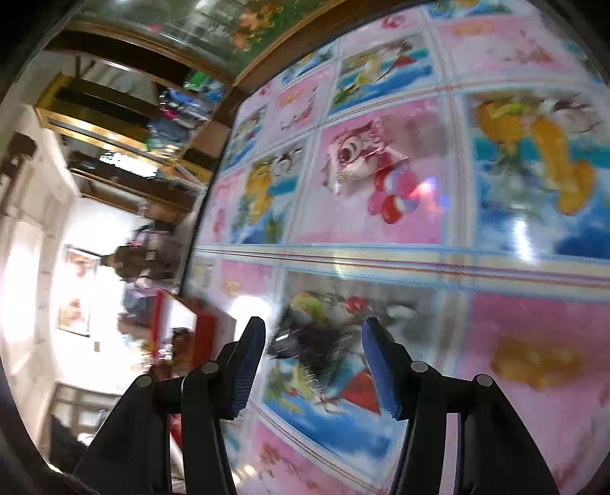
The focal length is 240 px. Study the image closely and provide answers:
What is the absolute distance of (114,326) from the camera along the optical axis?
318.4 cm

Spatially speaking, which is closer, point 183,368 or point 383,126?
point 383,126

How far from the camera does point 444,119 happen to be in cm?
12.3

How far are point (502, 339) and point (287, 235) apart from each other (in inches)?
7.18

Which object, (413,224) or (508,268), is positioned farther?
(413,224)

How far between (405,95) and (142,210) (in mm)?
5099

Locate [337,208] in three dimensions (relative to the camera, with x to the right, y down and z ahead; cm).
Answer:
(2.1, -4.0, 17.4)

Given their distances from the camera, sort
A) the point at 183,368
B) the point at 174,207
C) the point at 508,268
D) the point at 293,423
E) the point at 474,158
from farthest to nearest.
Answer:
1. the point at 174,207
2. the point at 183,368
3. the point at 293,423
4. the point at 474,158
5. the point at 508,268

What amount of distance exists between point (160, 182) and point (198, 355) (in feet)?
12.933

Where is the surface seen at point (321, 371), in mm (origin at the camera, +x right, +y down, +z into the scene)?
(8, 74, 147)

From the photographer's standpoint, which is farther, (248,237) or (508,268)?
(248,237)

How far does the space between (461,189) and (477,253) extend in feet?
0.127

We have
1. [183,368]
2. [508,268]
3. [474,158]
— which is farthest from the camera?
[183,368]

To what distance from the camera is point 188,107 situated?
1.167 m

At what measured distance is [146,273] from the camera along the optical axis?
8.729 feet

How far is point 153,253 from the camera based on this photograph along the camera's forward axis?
2739mm

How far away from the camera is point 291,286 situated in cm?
18.9

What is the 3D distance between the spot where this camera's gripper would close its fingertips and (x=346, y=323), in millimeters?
26

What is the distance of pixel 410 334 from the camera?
113 millimetres

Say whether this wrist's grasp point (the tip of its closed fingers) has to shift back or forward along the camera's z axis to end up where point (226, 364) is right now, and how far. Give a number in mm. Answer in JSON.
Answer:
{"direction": "back", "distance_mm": 51}

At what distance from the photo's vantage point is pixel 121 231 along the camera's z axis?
12.149ft

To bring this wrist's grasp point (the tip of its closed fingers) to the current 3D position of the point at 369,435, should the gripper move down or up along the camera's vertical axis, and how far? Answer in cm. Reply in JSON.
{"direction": "down", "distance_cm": 6.8}

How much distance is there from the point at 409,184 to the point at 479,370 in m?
0.116

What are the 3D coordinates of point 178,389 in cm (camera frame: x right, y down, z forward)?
(-4.7, 4.6, 6.5)

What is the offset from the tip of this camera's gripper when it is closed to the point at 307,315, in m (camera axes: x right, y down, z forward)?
(-0.003, 0.003, 0.040)

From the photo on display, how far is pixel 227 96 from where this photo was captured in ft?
3.439

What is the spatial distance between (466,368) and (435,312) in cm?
3.5
